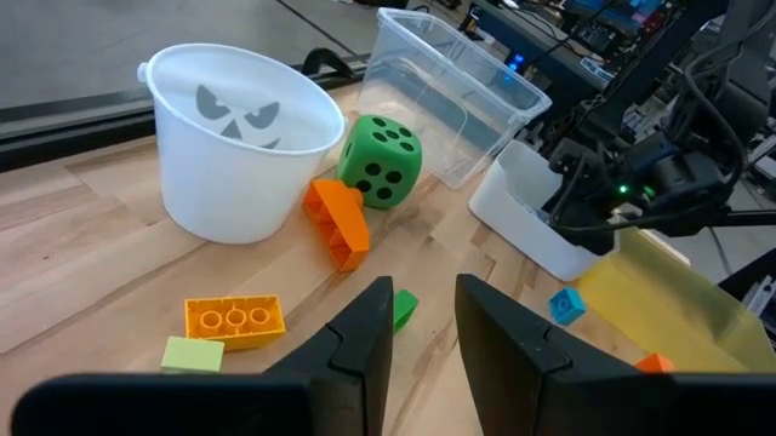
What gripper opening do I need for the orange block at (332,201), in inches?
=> 1.9 inches
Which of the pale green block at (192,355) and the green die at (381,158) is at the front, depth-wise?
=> The pale green block
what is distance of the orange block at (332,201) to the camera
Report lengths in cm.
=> 39.2 centimeters
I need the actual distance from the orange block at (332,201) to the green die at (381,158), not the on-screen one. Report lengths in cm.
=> 7.2 centimeters
